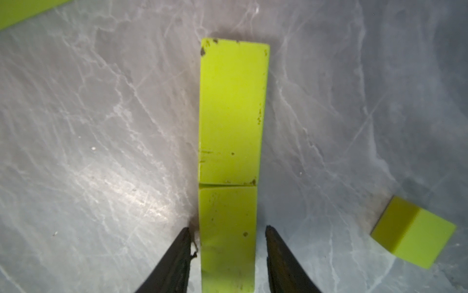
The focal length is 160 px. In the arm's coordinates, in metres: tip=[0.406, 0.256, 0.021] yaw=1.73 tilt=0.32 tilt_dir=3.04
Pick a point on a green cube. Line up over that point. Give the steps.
Green cube: at (412, 243)
Where the gripper would land: (230, 236)
Error right in the image ~ 0.107 m
Error up in the image ~ -0.003 m
Image right, in the arm's axes = (cos(yaw), sin(yaw)) = (cos(1.73), sin(1.73)) = (-0.159, 0.987)
Image up, in the arm's axes = (-sin(yaw), cos(yaw)) = (-0.987, -0.159)
Move = error right * image right + error up * image up = 0.107 * (-0.159, 0.987) + (-0.003) * (-0.987, -0.159) = (-0.014, 0.106) m
Goal = tip + move = (0.406, 0.256) + (-0.014, 0.106) = (0.392, 0.362) m
Distance to move = sqrt((-0.014)**2 + 0.106**2) = 0.107 m
Lined up to begin with (within 0.02 m)? 0.107 >= 0.02, so no
